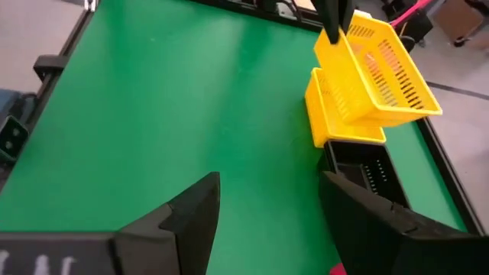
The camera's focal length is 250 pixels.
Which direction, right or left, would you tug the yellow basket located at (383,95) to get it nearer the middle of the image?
left

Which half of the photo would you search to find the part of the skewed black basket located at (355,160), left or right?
right

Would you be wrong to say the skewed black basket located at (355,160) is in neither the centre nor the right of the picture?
yes

